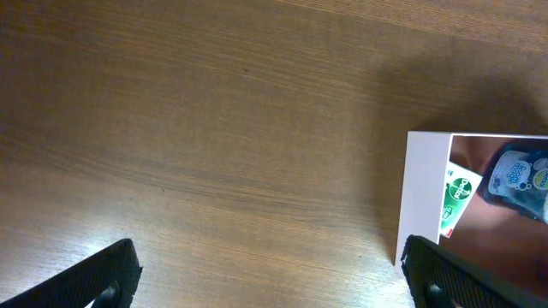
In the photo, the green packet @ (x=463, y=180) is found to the right of the gripper.
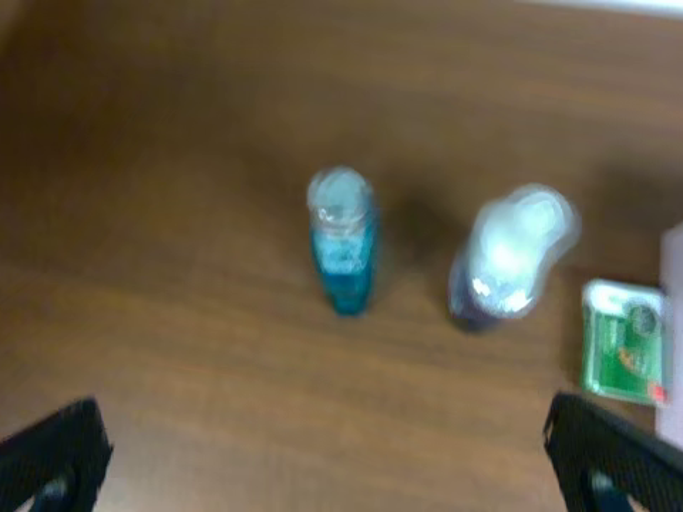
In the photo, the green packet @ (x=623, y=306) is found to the right of the gripper.
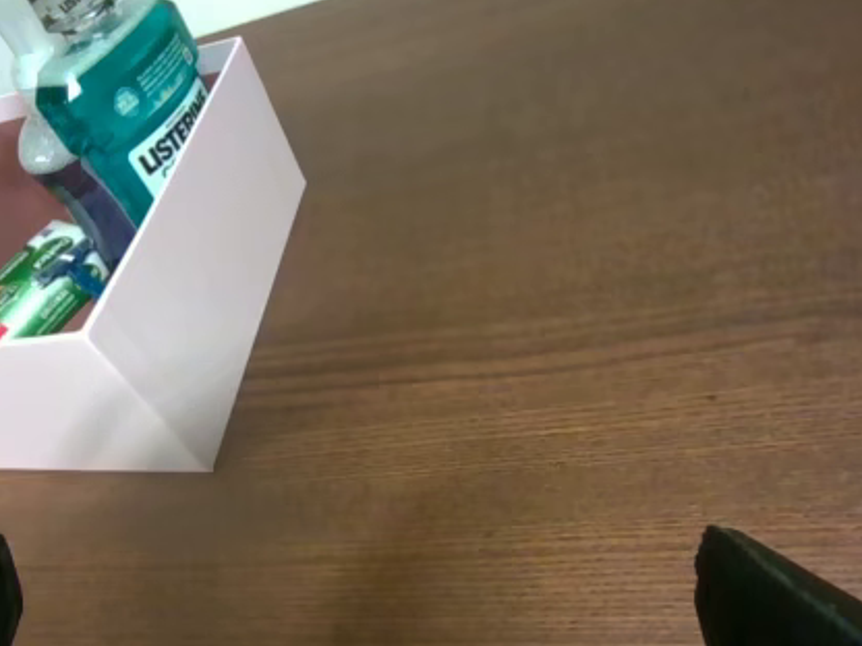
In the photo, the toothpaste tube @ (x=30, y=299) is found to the left of the gripper.
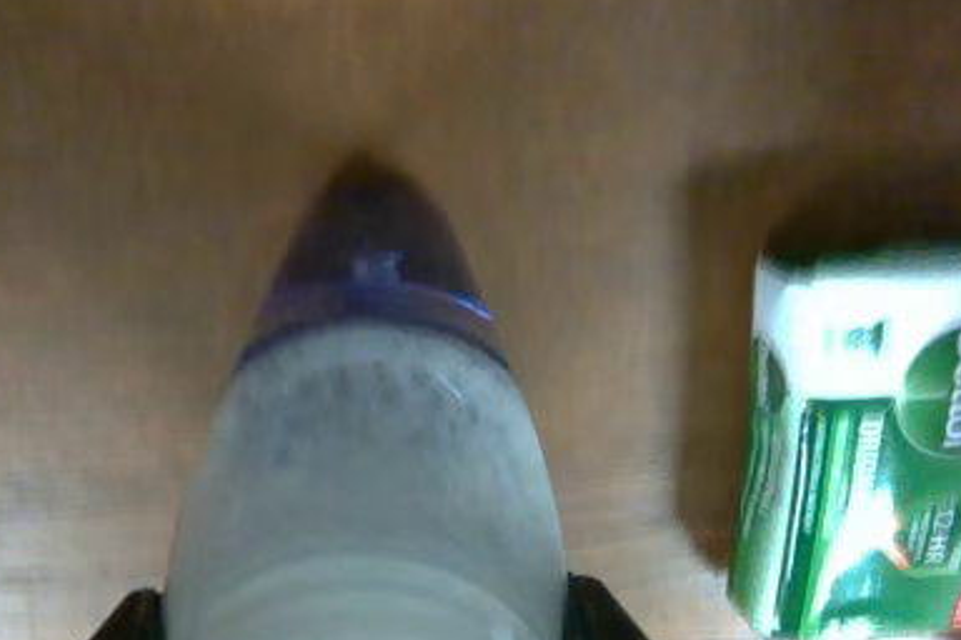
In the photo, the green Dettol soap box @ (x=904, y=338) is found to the right of the gripper.
